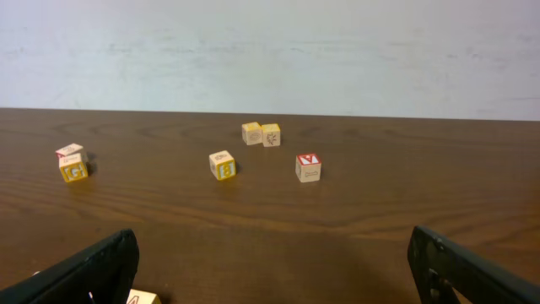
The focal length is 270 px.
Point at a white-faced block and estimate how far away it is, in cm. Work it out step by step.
Location: (72, 165)
Edge pixels: (69, 156), (76, 180)
Size in pixels = √((76 - 69)² + (180 - 156)²) = 25 px
Real size ≈ 3.9 cm
Depth = focal length × real size / size in pixels = 270 × 3.9 / 25 = 42.1 cm
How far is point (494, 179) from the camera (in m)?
0.393
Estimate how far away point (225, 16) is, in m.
0.520
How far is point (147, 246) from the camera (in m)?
0.305
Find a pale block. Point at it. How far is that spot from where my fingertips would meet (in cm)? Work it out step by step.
Where the fingertips would meet: pixel (266, 251), depth ≈ 9.5 cm
Pale block: pixel (222, 160), depth ≈ 39.5 cm
Ahead = object depth - fingertip depth = 39.5 - 9.5 = 30.0 cm
Right of the fingertips ≈ -6.5 cm
Down from the fingertips ≈ -2.1 cm
Straight-line distance = √(ahead² + right² + down²) = √(30.0² + (-6.5)² + (-2.1)²) = 30.8 cm
